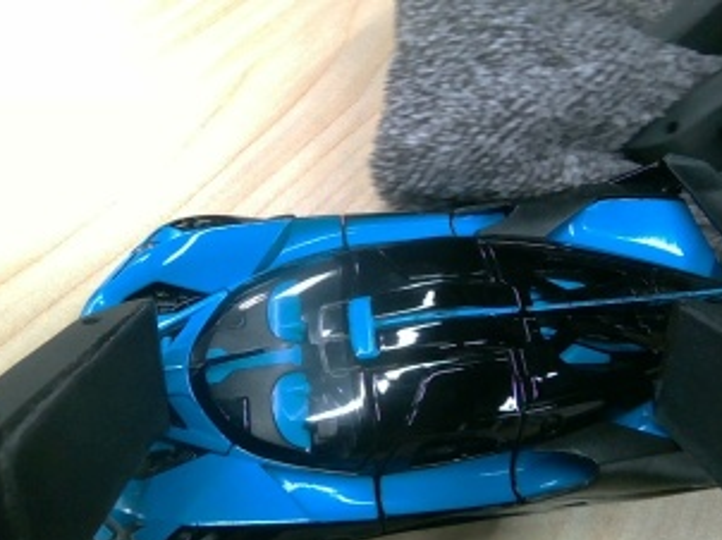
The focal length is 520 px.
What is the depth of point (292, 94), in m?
0.164
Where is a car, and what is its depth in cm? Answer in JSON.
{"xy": [412, 354], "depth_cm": 8.6}
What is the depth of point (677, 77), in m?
0.114
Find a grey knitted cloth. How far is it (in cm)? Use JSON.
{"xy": [529, 82], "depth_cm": 11.3}
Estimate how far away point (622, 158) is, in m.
0.118
